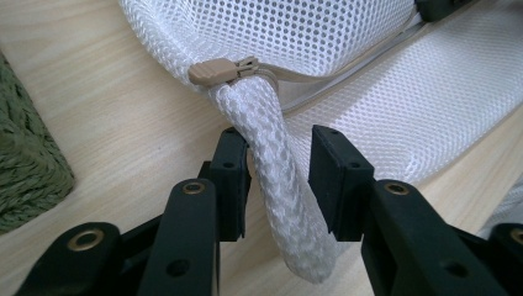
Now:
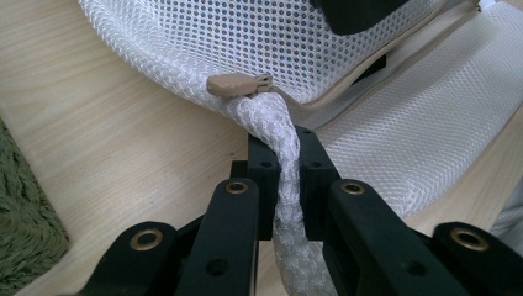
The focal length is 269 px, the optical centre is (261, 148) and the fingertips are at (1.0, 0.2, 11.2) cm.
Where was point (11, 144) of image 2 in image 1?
[13, 77]
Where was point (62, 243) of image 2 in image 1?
[67, 179]
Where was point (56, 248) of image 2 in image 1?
[61, 183]
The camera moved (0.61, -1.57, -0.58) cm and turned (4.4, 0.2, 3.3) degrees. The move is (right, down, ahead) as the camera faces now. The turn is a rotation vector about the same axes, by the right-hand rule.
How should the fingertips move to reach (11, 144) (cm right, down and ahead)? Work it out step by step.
Same point in image 1: (13, 77)
Lens distortion: small
Without the rotation = (13, 77) rotated by (-4.4, -0.2, -3.3) degrees = (12, 113)
Parallax in y = 113 - 144 = -31 px
Pixels from centre = 113 - 148 = -35 px
Depth = (focal length * move down - pixels from centre * move ahead) / parallax = (269 * (-1.57) - (-35) * (-0.58)) / (-31) = (-422.33 - 20.3) / (-31) = -442.63 / (-31) = 14.3 cm
Right of the camera = (x - centre x) * depth / focal length = (11 - 261) * 14.3 / 269 = -13.3 cm
Down from the camera = (y - centre y) * depth / focal length = (144 - 148) * 14.3 / 269 = -0.2 cm
From the fingertips = (right, down, depth) - fingertips = (-13.3, -0.2, 14.3) - (1.0, 0.2, 11.2) = (-14.3, -0.4, 3.1) cm
Would the fingertips close on that exact spot? no
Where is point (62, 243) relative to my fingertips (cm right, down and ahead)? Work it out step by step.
Same point in image 1: (67, 179)
Lens distortion: small
Without the rotation = (67, 179) rotated by (-4.4, -0.2, -3.3) degrees = (66, 212)
Parallax in y = 212 - 243 = -31 px
Pixels from centre = 212 - 148 = 64 px
Depth = (focal length * move down - pixels from centre * move ahead) / parallax = (269 * (-1.57) - 64 * (-0.58)) / (-31) = (-422.33 - (-37.12)) / (-31) = -385.21 / (-31) = 12.4 cm
Right of the camera: about -9.3 cm
Down from the camera: about 4.5 cm
From the fingertips = (right, down, depth) - fingertips = (-9.3, 4.5, 12.4) - (1.0, 0.2, 11.2) = (-10.3, 4.3, 1.2) cm
Would the fingertips close on that exact spot? no
